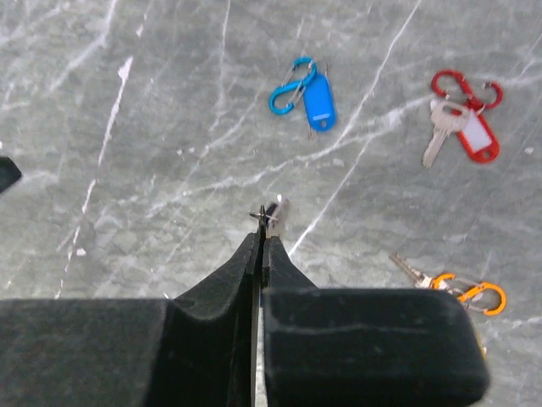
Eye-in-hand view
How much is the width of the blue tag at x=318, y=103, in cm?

2.3 centimeters.

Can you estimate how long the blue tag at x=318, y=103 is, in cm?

4.3 centimeters.

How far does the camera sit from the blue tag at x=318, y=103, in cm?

26.3 centimeters.

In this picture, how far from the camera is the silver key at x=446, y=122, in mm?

253 millimeters.

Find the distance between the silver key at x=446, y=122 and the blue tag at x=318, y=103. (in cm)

9.9 centimeters.

